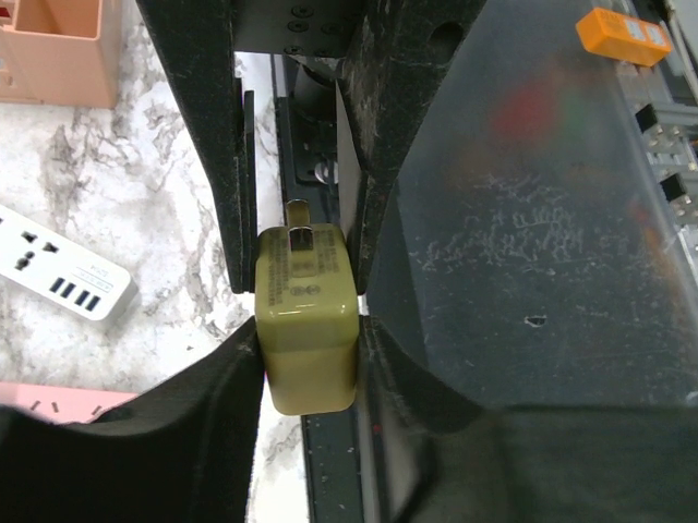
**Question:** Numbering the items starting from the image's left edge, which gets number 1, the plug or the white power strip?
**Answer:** The white power strip.

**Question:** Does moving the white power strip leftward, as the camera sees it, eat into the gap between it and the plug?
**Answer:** No.

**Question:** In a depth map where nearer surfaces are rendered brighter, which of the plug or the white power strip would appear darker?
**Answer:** The white power strip.

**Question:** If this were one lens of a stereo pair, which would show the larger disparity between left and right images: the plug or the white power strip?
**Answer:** The plug.

